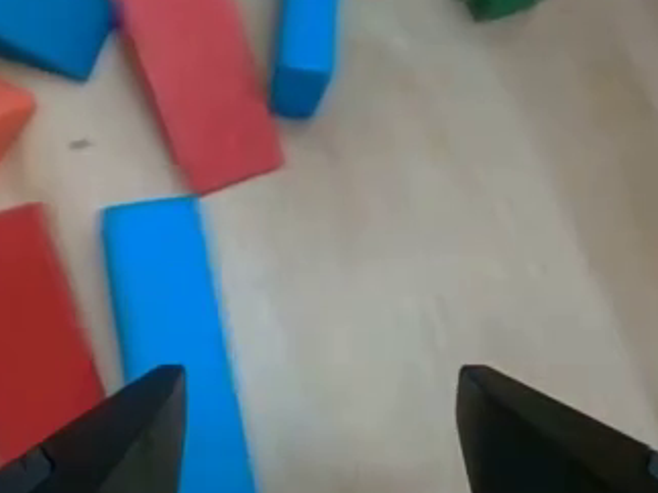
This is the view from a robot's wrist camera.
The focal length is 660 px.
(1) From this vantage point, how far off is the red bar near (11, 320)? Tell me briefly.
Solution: Around 14.9 cm.
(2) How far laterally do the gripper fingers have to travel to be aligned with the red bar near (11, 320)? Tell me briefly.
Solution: Approximately 6.7 cm to the left.
